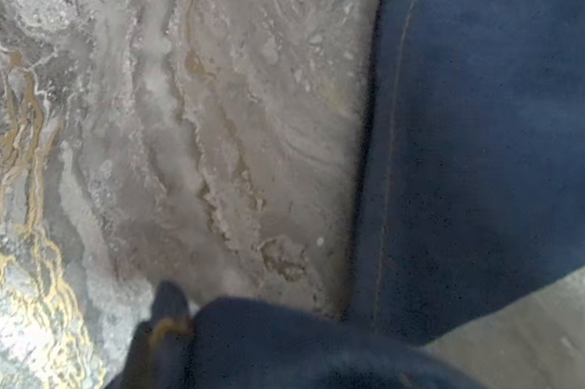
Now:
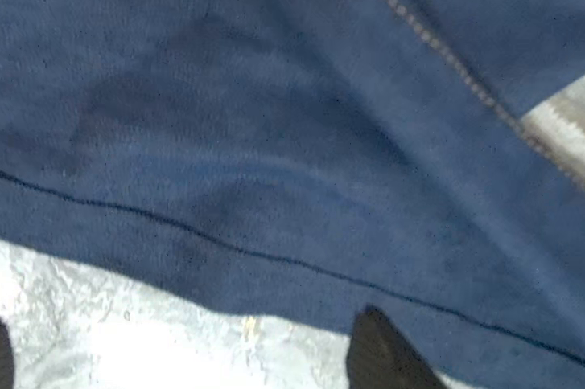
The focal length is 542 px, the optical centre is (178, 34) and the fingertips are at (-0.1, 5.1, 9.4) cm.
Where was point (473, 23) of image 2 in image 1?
[553, 167]
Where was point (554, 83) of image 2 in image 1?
out of view
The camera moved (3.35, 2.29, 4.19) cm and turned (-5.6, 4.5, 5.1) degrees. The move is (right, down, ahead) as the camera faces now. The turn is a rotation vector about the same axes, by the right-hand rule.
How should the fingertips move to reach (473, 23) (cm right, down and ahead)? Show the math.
Same point in image 1: (553, 167)
Lens distortion: small, but non-square pixels can throw off triangulation
Estimated depth ≈ 21.4 cm
Right of the camera = (x - centre x) × depth / focal length = (473 - 178) × 21.4 / 542 = 11.6 cm
Down from the camera = (y - centre y) × depth / focal length = (23 - 34) × 21.4 / 542 = -0.4 cm
From the fingertips = (right, down, depth) - fingertips = (11.6, -0.4, 21.4) - (-0.1, 5.1, 9.4) = (11.7, -5.5, 12.0) cm
Would closing now pinch that exact spot? no
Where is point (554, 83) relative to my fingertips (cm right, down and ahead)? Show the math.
Same point in image 1: out of view, so can't triangulate
Estimated depth ≈ 21.8 cm
Right of the camera ≈ 15.2 cm
Down from the camera ≈ 1.8 cm
From the fingertips = (right, down, depth) - fingertips = (15.2, 1.8, 21.8) - (-0.1, 5.1, 9.4) = (15.3, -3.3, 12.4) cm
Would closing now pinch that exact spot? no
